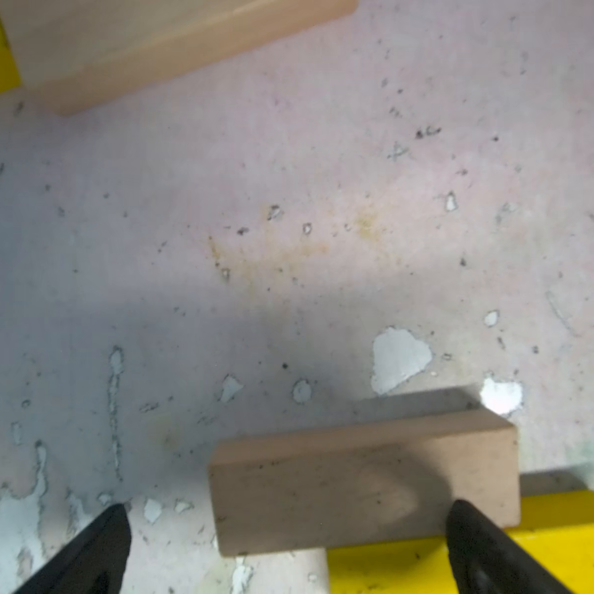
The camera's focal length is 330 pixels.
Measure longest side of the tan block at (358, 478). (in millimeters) I make the tan block at (358, 478) about 89 millimeters.
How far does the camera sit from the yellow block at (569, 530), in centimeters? It's roughly 9.7 centimeters from the lens.
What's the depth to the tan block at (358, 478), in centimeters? I'd say 9.7 centimeters.
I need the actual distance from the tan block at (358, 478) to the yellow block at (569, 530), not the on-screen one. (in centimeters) About 6.4 centimeters apart.
